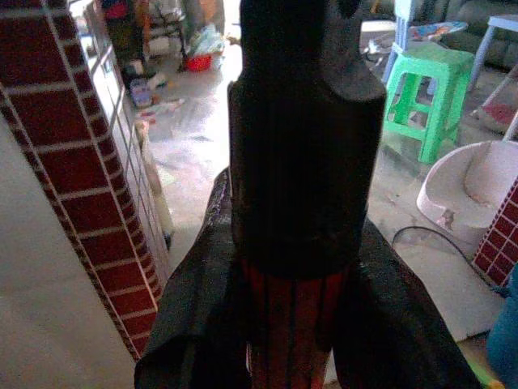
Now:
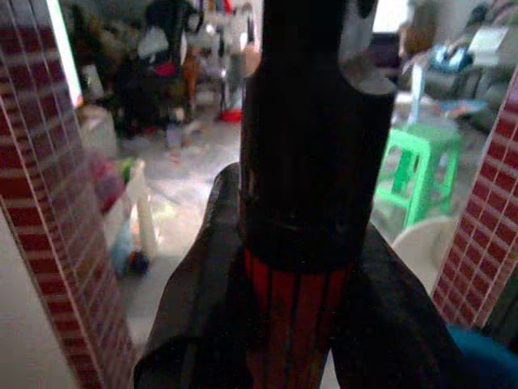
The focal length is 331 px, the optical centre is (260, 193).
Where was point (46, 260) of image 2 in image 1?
[125, 264]
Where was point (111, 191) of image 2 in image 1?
hidden
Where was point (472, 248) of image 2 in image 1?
out of view
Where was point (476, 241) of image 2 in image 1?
out of view
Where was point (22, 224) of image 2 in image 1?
[89, 219]
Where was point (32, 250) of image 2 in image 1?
[105, 253]
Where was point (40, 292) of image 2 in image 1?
[114, 307]
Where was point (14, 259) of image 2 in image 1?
[75, 271]
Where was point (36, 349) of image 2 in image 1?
[107, 372]
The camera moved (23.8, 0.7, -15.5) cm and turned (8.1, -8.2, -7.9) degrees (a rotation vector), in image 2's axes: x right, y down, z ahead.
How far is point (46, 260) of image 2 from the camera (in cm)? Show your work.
In image 1: (125, 264)
Lens distortion: small
Without the rotation = (125, 264) rotated by (-8.1, 8.2, 7.9) degrees = (162, 294)
Disparity in x = 162 - 46 = 116 px
Pixels from centre = 162 - 260 = -98 px
Depth = (focal length * move right - pixels from centre * move ahead) / disparity = (331 * 23.8 - (-98) * (-15.5)) / 116 = (7877.8 - 1519) / 116 = 6358.8 / 116 = 54.8 cm
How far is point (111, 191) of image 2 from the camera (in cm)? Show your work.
In image 1: hidden, so can't triangulate
Depth ≈ 89.4 cm
